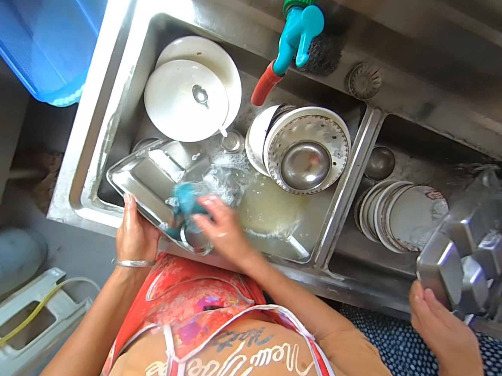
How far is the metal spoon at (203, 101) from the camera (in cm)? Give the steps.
Edges: (197, 84), (224, 137)
True size parallel to the image plane ≈ 15.2 cm
Apparent size = sqrt((224 - 197)^2 + (137 - 84)^2) = 59 px
Focal length ≈ 220 px
Distance from the camera = focal length * true size / apparent size = 220 * 15.2 / 59 = 56.7 cm
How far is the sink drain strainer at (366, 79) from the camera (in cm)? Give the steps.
Edges: (363, 61), (363, 101)
True size parallel to the image plane ≈ 8.8 cm
Apparent size = 101 - 61 = 40 px
Distance from the camera = focal length * true size / apparent size = 220 * 8.8 / 40 = 48.4 cm
